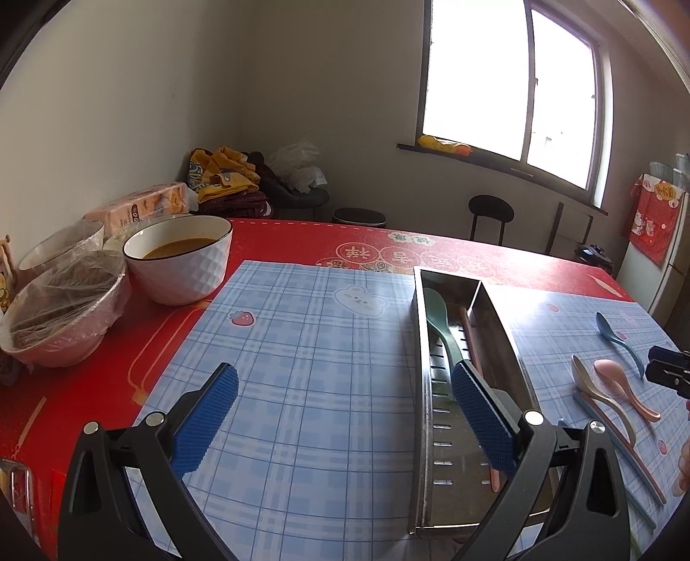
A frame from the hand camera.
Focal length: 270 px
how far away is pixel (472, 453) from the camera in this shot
0.150m
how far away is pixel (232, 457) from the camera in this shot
0.140m
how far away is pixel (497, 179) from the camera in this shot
1.114m
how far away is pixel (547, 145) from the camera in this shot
1.091m
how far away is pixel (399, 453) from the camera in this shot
0.155m
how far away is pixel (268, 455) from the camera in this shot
0.146m
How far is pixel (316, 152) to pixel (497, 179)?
0.907m
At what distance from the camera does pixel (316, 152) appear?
0.960m
